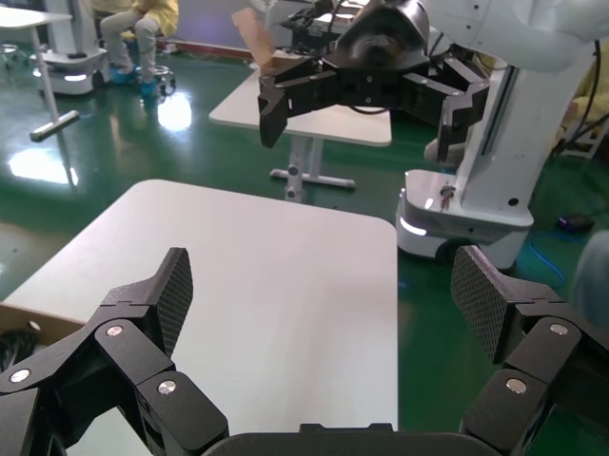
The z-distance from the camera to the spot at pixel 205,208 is 86.7 centimetres.
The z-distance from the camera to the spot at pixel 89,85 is 336.5 centimetres.
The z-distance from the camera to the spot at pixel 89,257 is 69.3 centimetres.
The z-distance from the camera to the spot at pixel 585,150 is 353.3 centimetres.
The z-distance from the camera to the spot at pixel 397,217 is 210.9 centimetres.
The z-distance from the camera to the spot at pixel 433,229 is 194.6 centimetres.
